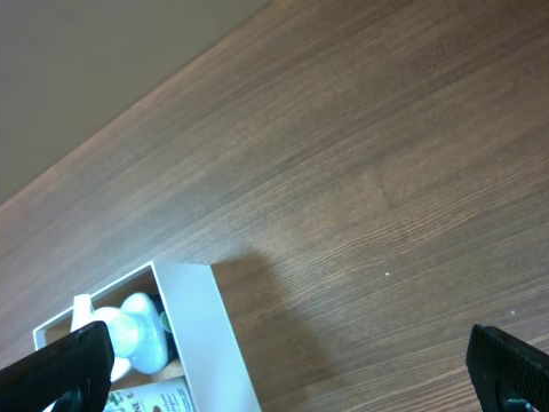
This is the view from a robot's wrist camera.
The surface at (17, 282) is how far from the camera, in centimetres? 62.5 centimetres
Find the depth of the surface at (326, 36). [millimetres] 469 millimetres
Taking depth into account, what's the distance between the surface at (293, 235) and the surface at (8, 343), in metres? 0.502 metres
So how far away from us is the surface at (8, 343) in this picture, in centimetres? 60.5 centimetres
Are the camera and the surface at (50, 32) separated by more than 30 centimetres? yes
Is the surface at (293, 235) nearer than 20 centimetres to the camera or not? no
